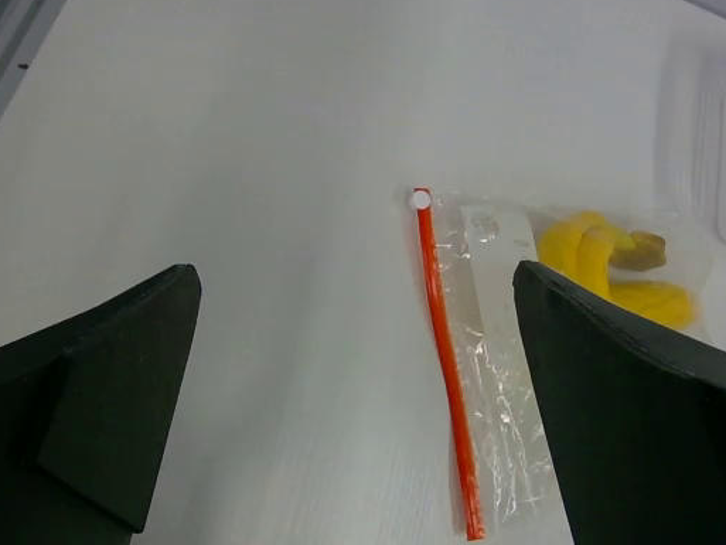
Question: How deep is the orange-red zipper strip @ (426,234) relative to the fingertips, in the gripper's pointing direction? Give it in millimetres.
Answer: about 197 millimetres

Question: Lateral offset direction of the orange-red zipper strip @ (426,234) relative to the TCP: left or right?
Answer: right

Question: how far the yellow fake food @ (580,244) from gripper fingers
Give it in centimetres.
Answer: about 34.6 centimetres

